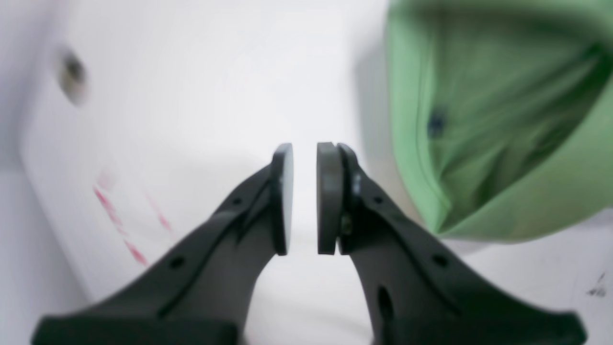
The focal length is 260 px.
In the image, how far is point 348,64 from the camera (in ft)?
0.73

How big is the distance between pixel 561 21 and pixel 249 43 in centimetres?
24.5

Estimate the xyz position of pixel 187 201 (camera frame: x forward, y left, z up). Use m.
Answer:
(0.303, 0.145, -0.031)

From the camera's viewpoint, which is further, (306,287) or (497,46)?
(306,287)

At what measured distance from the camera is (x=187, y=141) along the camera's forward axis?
0.30 metres

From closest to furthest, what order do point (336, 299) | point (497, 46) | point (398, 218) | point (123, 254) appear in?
point (398, 218) < point (497, 46) < point (336, 299) < point (123, 254)

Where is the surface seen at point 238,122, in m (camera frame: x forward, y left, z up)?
(0.277, 0.078, 0.056)

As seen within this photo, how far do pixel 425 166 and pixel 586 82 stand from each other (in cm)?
10.4

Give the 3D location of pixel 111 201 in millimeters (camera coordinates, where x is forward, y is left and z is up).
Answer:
(343, 266, -34)

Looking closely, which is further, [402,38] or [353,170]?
[402,38]

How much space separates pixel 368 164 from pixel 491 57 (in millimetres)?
113

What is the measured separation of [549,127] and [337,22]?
17.5 cm

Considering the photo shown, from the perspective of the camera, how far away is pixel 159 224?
0.32 meters

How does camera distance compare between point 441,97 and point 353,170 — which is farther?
point 441,97

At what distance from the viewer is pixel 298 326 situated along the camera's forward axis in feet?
0.90

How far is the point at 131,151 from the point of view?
32.5cm

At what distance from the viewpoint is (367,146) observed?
22.3cm

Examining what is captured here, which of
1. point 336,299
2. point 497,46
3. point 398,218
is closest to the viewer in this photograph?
point 398,218

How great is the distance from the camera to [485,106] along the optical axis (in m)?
0.18

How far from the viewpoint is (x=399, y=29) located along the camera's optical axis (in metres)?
0.19

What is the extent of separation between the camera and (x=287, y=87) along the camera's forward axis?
253 millimetres

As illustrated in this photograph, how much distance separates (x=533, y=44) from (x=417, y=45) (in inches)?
2.73

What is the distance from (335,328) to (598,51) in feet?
0.94
